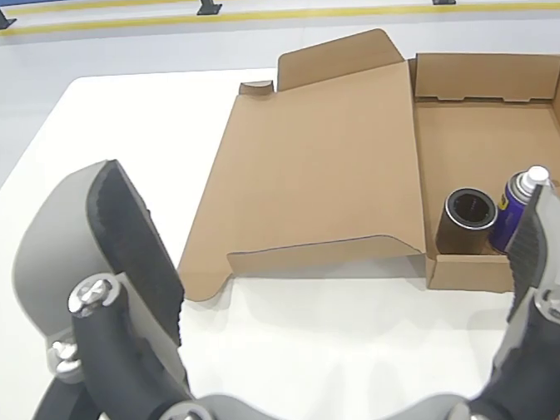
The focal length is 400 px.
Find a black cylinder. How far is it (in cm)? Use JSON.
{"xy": [469, 211], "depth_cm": 40.6}
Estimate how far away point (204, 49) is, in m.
2.224
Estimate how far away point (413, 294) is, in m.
0.411
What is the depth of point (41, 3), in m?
2.606
